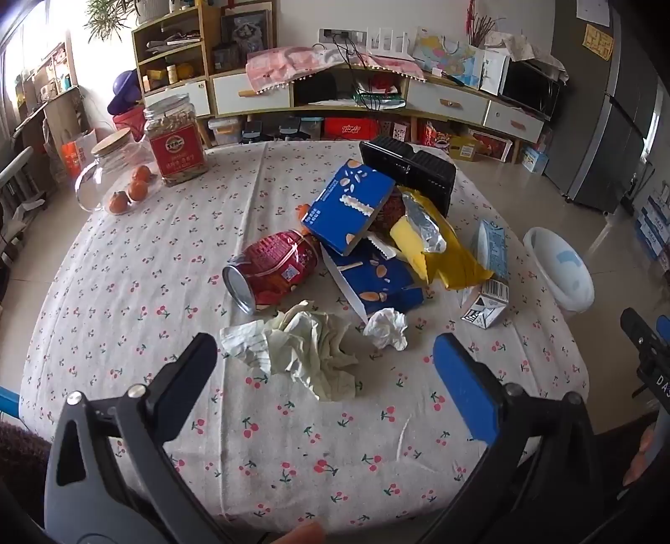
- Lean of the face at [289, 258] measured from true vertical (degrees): 60
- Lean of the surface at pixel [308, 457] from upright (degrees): 90
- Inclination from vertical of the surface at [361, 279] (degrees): 83
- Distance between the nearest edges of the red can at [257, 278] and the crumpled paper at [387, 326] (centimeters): 7
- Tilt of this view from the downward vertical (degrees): 38
